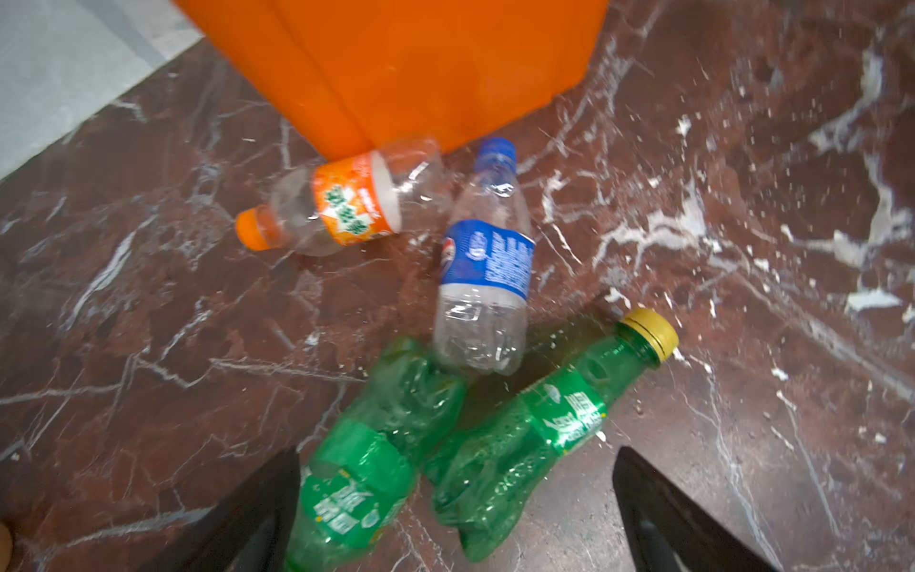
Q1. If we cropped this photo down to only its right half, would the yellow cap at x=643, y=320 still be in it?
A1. yes

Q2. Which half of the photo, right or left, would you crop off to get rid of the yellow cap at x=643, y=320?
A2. right

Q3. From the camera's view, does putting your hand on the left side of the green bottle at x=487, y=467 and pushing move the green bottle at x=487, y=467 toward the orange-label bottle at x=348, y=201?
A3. no

